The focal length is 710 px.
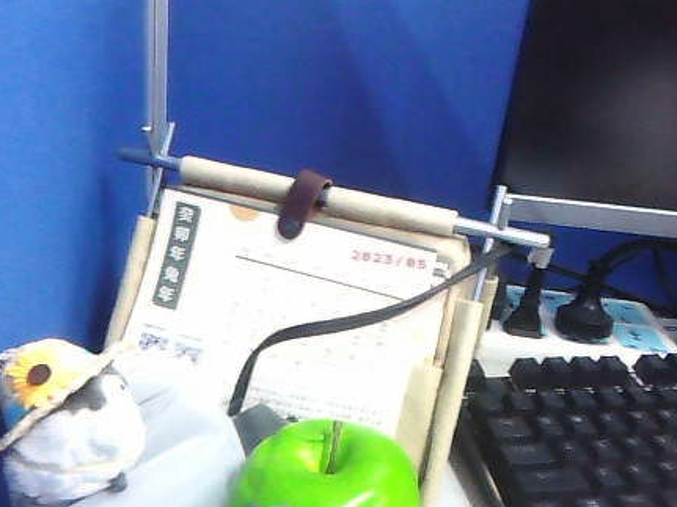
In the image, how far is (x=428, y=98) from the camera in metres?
0.546

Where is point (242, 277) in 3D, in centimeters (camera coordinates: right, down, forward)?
(-5.3, 1.3, 39.2)

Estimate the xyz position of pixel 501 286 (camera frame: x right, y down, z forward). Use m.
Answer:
(0.113, 0.023, 0.493)

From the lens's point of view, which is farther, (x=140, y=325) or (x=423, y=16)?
(x=423, y=16)

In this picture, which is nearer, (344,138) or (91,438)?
(91,438)

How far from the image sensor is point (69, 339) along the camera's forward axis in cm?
40.0

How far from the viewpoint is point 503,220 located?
0.357 metres

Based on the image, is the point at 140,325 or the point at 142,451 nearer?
the point at 142,451

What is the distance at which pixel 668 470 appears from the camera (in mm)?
377

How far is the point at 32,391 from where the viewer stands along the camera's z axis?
28.9 centimetres

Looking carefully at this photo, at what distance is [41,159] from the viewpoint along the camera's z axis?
33.6cm

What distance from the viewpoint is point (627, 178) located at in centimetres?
41.4

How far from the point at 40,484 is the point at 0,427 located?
1.63 inches

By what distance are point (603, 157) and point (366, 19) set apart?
0.690 feet

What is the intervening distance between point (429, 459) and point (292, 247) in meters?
0.131

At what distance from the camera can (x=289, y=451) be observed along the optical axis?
30.1 cm

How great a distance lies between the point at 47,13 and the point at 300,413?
23.1 cm

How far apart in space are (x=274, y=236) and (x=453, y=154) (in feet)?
0.745

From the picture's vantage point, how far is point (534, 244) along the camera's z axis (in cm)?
35.6

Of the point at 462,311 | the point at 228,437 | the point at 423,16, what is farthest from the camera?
the point at 423,16

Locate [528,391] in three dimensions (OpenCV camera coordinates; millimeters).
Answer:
(116, 84, 439)

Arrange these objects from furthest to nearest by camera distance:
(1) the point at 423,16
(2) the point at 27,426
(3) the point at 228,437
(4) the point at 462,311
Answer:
(1) the point at 423,16
(4) the point at 462,311
(3) the point at 228,437
(2) the point at 27,426

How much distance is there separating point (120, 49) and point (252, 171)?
13.2cm
